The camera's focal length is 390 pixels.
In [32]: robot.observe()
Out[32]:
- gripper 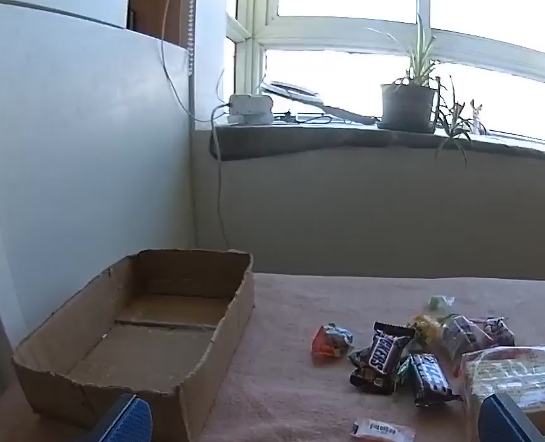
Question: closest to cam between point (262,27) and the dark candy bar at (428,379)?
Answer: the dark candy bar at (428,379)

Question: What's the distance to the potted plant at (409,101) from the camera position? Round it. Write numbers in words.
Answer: eighty-four centimetres

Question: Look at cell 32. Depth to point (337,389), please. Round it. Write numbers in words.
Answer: thirty-one centimetres

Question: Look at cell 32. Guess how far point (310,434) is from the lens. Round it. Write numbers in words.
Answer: twenty-six centimetres

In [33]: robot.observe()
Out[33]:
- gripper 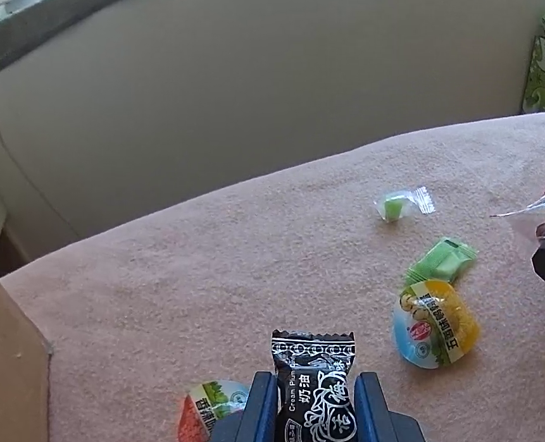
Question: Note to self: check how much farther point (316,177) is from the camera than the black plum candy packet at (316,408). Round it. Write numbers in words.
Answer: seventeen centimetres

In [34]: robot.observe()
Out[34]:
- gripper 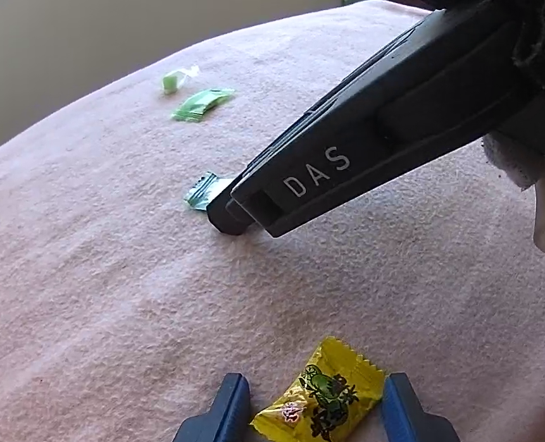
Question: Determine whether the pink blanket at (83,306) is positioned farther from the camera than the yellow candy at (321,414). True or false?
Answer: true

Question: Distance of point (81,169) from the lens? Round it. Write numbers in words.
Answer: twenty-three centimetres

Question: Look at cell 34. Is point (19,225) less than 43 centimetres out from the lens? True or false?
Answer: true

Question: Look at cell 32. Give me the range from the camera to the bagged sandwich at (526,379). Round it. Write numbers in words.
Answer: twenty-four centimetres

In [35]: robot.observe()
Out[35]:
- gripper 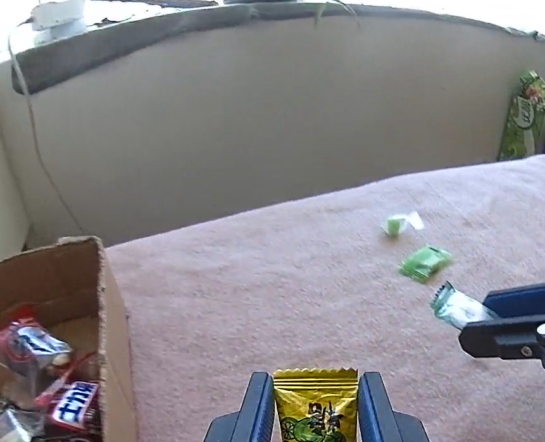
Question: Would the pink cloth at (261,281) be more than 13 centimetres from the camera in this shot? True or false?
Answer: true

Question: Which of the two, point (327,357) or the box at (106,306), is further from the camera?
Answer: point (327,357)

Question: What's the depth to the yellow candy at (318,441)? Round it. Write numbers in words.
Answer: ten centimetres

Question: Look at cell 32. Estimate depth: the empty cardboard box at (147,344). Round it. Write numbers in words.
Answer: thirty-eight centimetres

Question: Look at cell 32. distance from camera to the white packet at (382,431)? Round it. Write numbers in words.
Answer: twenty-five centimetres

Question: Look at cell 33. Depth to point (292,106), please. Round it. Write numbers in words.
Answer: sixty-six centimetres

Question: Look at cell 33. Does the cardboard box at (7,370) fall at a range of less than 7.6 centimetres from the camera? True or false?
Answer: false

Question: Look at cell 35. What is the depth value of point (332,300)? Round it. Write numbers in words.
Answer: twenty-six centimetres

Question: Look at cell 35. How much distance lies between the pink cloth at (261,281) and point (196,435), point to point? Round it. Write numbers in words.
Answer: thirteen centimetres

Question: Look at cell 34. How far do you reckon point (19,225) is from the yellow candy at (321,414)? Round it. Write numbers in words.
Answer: twenty centimetres

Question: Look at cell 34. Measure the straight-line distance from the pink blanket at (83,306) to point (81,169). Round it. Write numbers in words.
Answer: eleven centimetres

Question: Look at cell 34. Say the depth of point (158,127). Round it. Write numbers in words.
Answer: twenty-five centimetres

